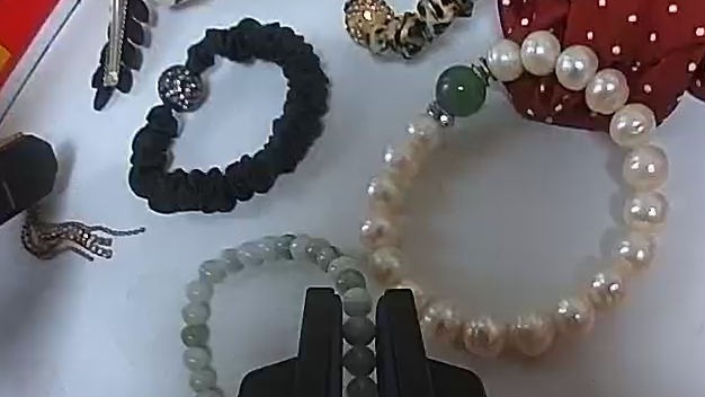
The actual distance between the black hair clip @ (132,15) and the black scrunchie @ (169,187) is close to 7 cm.
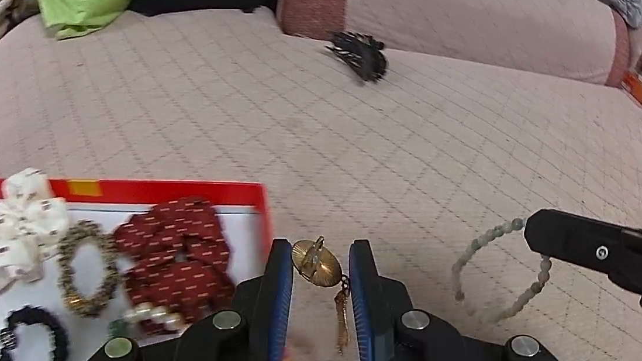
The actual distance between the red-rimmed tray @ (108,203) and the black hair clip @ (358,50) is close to 34 cm.
